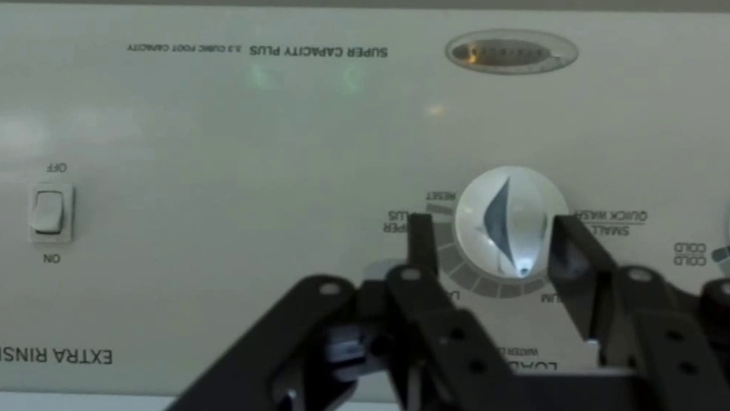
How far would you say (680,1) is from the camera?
0.695ft

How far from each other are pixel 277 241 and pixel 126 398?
0.078 metres

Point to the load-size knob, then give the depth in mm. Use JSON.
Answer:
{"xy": [511, 223], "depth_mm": 177}

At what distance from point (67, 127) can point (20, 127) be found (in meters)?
0.018

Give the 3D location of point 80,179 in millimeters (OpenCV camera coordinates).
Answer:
(-104, -10, 203)

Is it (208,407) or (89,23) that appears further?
(89,23)

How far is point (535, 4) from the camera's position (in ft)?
0.708

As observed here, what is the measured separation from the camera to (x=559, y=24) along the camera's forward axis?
0.647 ft

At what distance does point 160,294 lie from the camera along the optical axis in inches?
7.89

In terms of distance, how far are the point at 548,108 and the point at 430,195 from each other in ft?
0.177

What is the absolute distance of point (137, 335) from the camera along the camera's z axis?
20.1 cm

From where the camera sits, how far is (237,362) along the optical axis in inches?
3.83

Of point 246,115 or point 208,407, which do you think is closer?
point 208,407

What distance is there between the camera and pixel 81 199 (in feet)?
0.666

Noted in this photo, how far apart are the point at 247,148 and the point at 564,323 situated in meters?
0.130

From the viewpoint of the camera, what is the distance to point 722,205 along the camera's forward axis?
0.604 feet

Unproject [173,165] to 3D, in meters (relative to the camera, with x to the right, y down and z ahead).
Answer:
(-0.070, -0.015, 0.201)

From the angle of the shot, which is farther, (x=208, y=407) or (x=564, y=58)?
(x=564, y=58)
